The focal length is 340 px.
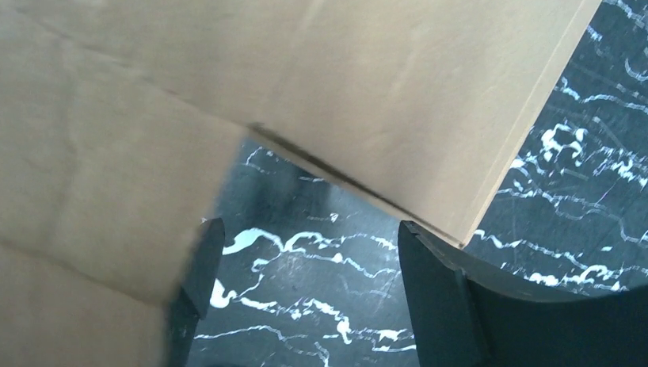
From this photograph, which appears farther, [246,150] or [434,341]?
[246,150]

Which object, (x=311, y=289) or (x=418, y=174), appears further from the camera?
(x=311, y=289)

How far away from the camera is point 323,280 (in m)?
0.26

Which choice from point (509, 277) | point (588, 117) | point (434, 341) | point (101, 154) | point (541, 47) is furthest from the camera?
point (588, 117)

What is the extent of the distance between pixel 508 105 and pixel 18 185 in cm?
30.6

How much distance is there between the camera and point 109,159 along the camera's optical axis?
0.745ft

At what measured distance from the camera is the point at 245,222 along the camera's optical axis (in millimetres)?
248

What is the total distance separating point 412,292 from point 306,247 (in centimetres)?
13.8

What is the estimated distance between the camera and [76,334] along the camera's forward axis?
0.06 metres

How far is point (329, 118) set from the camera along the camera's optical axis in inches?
7.44

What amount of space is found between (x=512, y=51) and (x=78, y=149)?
0.27m

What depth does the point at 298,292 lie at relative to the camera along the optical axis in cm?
26.0

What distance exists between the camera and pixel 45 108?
0.22 metres

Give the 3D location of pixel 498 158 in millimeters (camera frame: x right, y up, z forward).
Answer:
(103, 15, 201)

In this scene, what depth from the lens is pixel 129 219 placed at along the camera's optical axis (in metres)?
0.23

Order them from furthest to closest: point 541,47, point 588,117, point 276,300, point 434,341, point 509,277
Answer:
point 588,117 > point 276,300 > point 541,47 > point 434,341 > point 509,277

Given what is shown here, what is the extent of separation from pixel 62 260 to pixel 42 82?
0.12 metres

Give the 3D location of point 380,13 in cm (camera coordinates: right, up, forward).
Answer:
(3.0, 9.0, 18.2)

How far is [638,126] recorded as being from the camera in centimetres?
29.2

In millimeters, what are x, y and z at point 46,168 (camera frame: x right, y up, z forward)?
(-179, 10, 221)

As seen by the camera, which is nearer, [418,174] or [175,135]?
[418,174]

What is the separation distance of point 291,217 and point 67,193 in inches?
5.82

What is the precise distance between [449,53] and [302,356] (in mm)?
237
